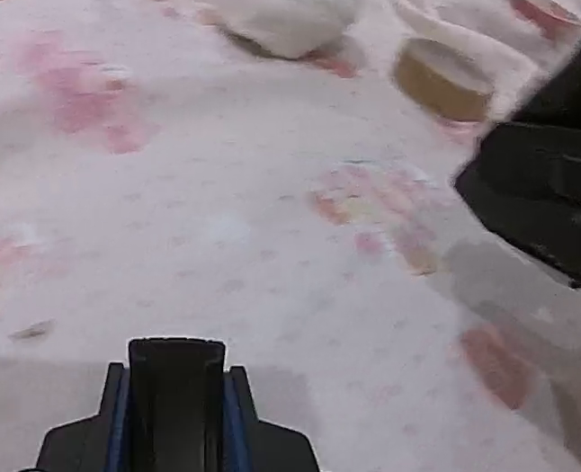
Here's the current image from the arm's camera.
What distance is the surface at (411, 166) from the camera at?
Options: 8.7 inches | 17.4 inches
8.7 inches
Okay, how far behind the surface at (156, 126) does the surface at (522, 12) sit?
Options: 2.7 inches | 0.7 inches | 1.4 inches | 5.1 inches
5.1 inches
Range to the surface at (121, 430)?
Options: 3.5 inches | 2.2 inches | 1.4 inches | 0.9 inches
3.5 inches
Tell me the distance from the viewpoint to the surface at (397, 160).
Options: 18.4 inches | 8.7 inches
8.7 inches
How far away from the viewer does the surface at (547, 193) sit?
Options: 4.8 inches | 1.0 inches | 1.7 inches | 2.9 inches
4.8 inches
From this vantage point, how far off is the surface at (231, 23)?
Options: 9.5 inches | 6.7 inches
9.5 inches
I need the actual distance from the surface at (411, 166) to the surface at (522, 12), not the on-screen one.
Options: 15.2 inches | 7.3 inches | 10.6 inches | 21.8 inches
7.3 inches
